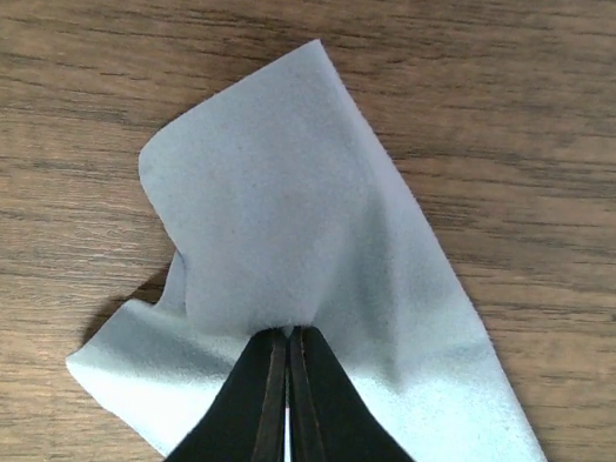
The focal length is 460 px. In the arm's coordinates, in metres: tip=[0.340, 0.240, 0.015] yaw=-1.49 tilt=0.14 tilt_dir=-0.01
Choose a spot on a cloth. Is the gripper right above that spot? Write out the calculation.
Cloth: pixel (295, 223)
Spot straight below the gripper: (286, 348)
Error right in the image ~ 0.001 m
Error up in the image ~ 0.030 m
Image right, in the arm's axes = (cos(yaw), sin(yaw)) = (cos(-1.49), sin(-1.49)) = (0.081, -0.997)
Image up, in the arm's axes = (-sin(yaw), cos(yaw)) = (0.997, 0.081)
Move = error right * image right + error up * image up = 0.001 * (0.081, -0.997) + 0.030 * (0.997, 0.081) = (0.030, 0.001) m
Goal = tip + move = (0.340, 0.240) + (0.030, 0.001) = (0.370, 0.241) m
Length of the move = sqrt(0.030**2 + 0.001**2) = 0.030 m
Lined up (within 0.02 m)? 0.030 >= 0.02, so no
